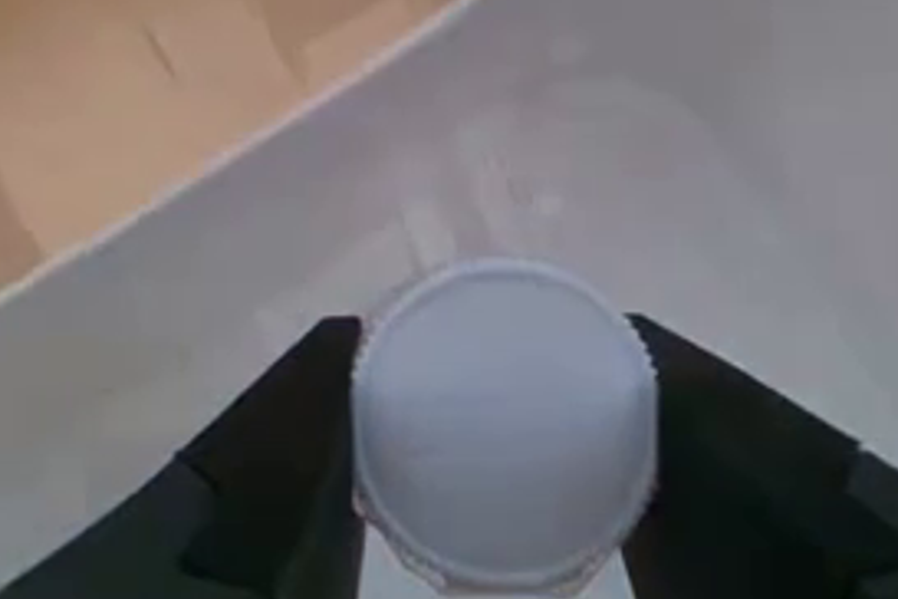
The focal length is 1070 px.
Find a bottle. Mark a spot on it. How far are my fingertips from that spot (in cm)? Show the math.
Where the fingertips would meet: pixel (499, 376), depth ≈ 10.9 cm
Bottle: pixel (498, 426), depth ≈ 8.3 cm
Ahead = object depth - fingertip depth = 8.3 - 10.9 = -2.6 cm
Right of the fingertips ≈ -0.3 cm
Down from the fingertips ≈ 0.0 cm
Distance = √(ahead² + right² + down²) = √((-2.6)² + (-0.3)² + 0.0²) = 2.6 cm
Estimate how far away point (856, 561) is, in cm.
6.0
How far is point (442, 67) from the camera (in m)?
0.15
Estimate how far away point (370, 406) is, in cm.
8.4
